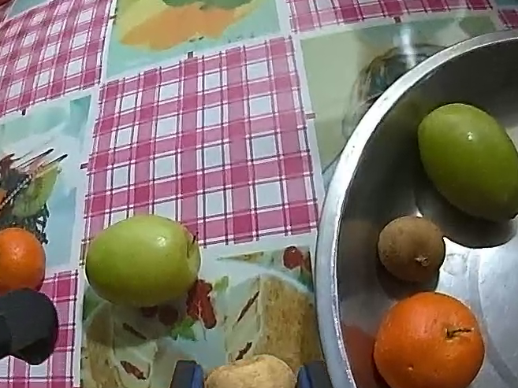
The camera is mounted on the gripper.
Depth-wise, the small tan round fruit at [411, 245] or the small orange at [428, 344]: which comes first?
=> small orange
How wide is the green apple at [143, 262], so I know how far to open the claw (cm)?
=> 5.0
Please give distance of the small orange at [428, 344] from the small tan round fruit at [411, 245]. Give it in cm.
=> 4.2
